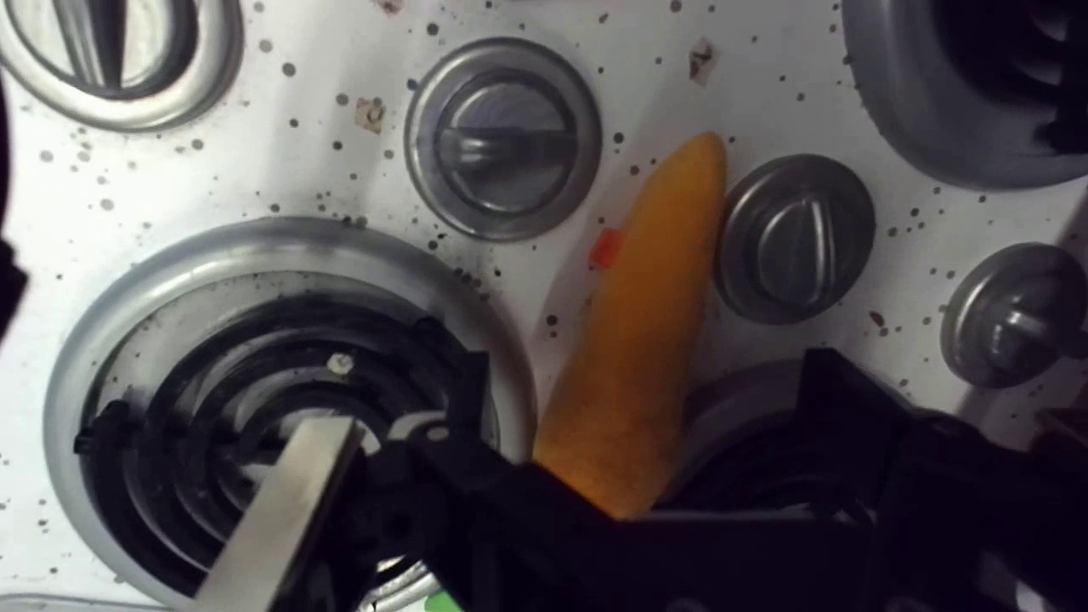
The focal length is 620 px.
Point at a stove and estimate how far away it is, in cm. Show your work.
Pixel: (289, 320)
Edges: (53, 479), (480, 295)
Apparent size = sqrt((480 - 53)^2 + (479 - 295)^2) = 465 px
Real size ≈ 12.8 cm
Depth = focal length * real size / apparent size = 620 * 12.8 / 465 = 17.1 cm
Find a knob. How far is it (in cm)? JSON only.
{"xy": [1017, 304], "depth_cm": 21.6}
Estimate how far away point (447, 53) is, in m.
0.16
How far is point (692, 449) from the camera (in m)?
0.20
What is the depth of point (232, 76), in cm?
15.3
